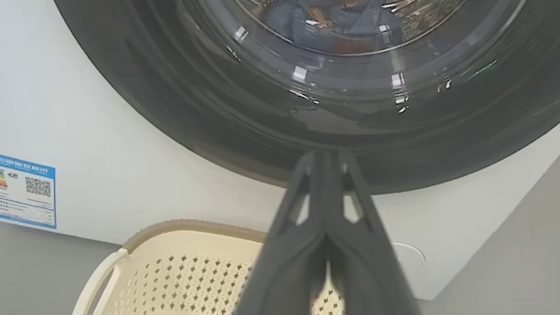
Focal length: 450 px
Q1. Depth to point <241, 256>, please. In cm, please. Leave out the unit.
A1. 50

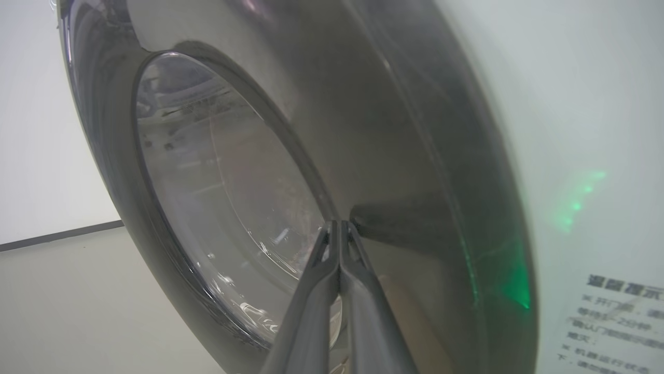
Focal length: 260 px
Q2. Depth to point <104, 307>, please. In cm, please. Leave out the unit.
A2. 79

